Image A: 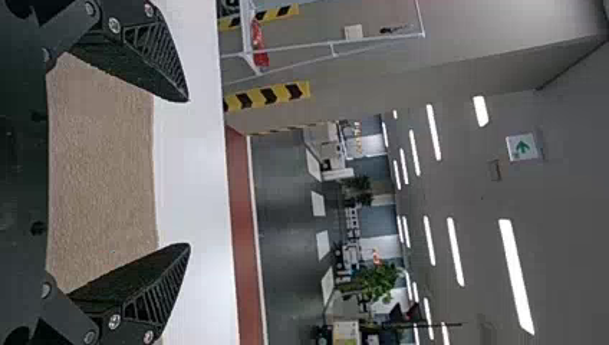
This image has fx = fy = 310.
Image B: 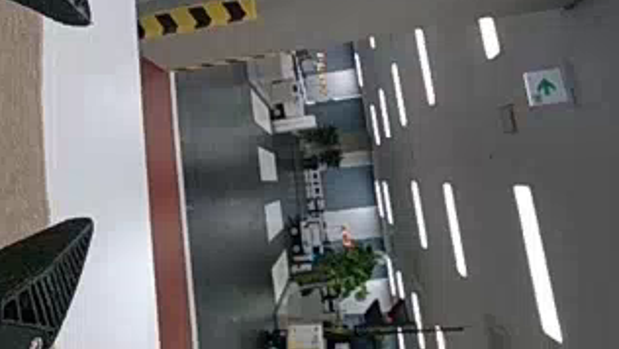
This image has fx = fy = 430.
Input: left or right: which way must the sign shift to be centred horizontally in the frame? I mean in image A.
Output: left
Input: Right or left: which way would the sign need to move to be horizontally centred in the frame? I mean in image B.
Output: left
